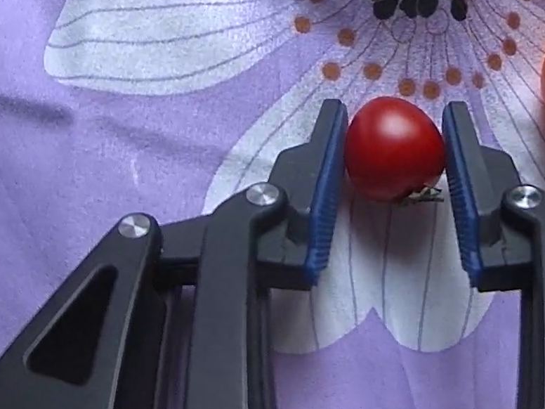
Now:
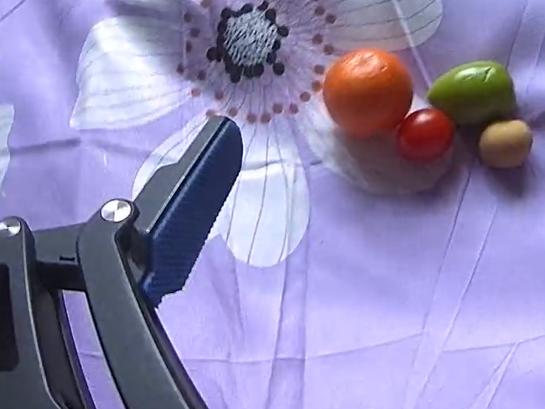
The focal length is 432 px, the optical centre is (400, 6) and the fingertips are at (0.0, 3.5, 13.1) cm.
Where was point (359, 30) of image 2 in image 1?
out of view
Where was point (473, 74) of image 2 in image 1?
out of view
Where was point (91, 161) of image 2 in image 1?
[101, 171]
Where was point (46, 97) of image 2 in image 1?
out of view
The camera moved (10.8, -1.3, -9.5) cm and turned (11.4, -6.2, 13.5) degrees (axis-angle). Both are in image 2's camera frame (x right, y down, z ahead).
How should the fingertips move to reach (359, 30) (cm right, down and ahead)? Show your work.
In image 1: out of view, so can't triangulate
Depth by eye ~ 25.1 cm
Right of the camera = (x - centre x) * depth / focal length = (359 - 400) * 25.1 / 432 = -2.4 cm
Down from the camera = (y - centre y) * depth / focal length = (30 - 6) * 25.1 / 432 = 1.4 cm
Offset = (right, down, depth) - fingertips = (-2.4, 1.4, 25.1) - (0.0, 3.5, 13.1) = (-2.4, -2.1, 12.0) cm
Between the fingers? no
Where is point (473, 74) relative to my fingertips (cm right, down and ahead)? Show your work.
In image 1: out of view, so can't triangulate
Depth by eye ~ 21.3 cm
Right of the camera = (x - centre x) * depth / focal length = (473 - 400) * 21.3 / 432 = 3.6 cm
Down from the camera = (y - centre y) * depth / focal length = (74 - 6) * 21.3 / 432 = 3.4 cm
Offset = (right, down, depth) - fingertips = (3.6, 3.4, 21.3) - (0.0, 3.5, 13.1) = (3.6, -0.1, 8.2) cm
Between the fingers? no
